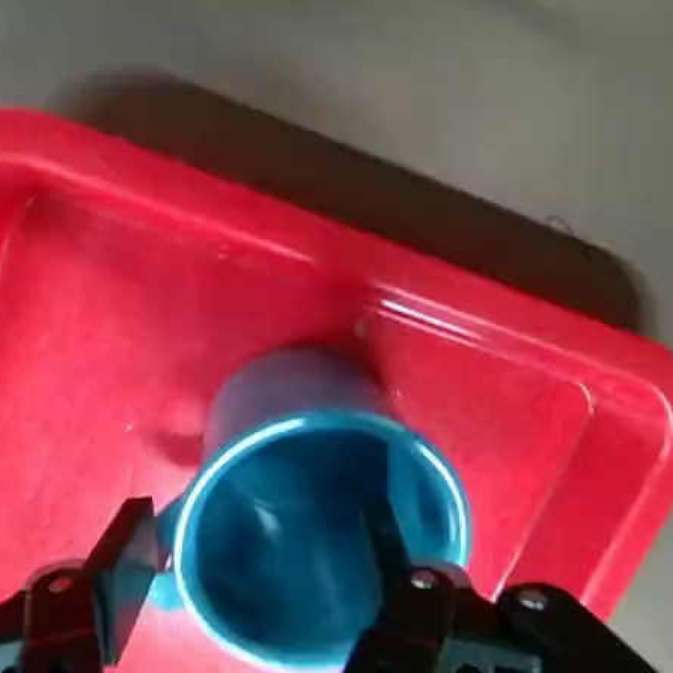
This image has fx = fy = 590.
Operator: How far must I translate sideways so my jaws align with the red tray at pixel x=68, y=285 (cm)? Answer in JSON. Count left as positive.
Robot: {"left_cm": 6.5}
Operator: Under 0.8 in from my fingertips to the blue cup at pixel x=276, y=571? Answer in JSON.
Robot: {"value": false}
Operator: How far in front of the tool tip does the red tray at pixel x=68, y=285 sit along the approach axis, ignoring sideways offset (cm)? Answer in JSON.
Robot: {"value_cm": 4.2}
